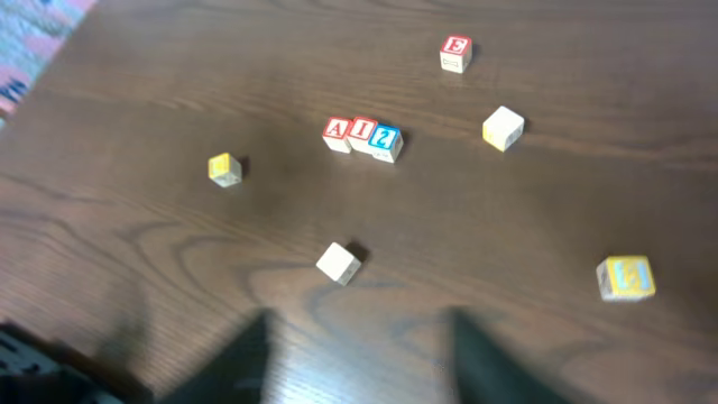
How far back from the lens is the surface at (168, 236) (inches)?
Approximately 19.4 inches.

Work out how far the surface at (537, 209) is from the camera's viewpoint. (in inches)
Roughly 14.5 inches.

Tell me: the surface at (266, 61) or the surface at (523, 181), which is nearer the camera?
The surface at (523, 181) is nearer the lens.

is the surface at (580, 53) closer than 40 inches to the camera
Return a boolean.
True

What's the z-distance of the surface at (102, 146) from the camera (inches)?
Looks like 24.2 inches.

